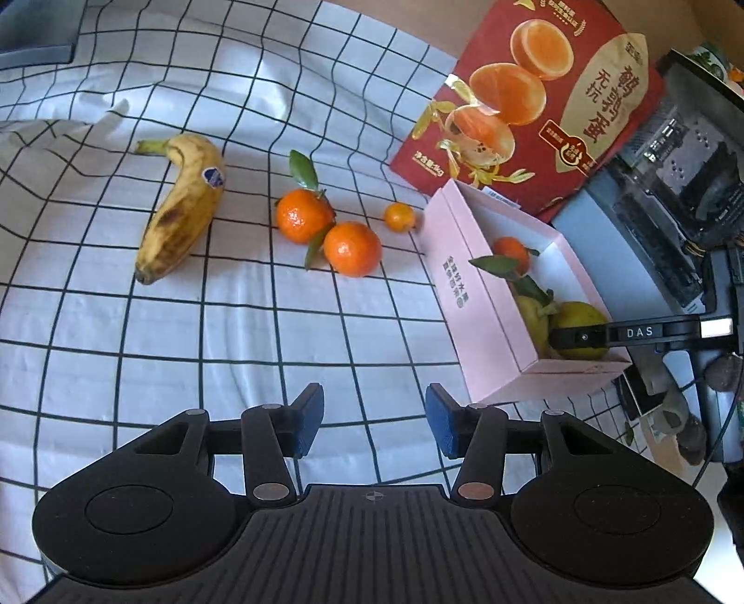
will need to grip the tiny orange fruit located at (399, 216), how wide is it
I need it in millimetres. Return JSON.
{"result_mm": 30}
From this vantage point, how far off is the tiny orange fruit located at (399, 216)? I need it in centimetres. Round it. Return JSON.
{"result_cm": 32}
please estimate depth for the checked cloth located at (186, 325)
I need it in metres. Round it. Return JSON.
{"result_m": 0.18}
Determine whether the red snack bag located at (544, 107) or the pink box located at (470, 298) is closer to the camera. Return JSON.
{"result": "pink box"}
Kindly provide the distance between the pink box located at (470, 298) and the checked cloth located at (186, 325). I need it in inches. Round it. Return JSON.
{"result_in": 8}
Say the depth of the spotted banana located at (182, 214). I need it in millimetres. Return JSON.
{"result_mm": 184}
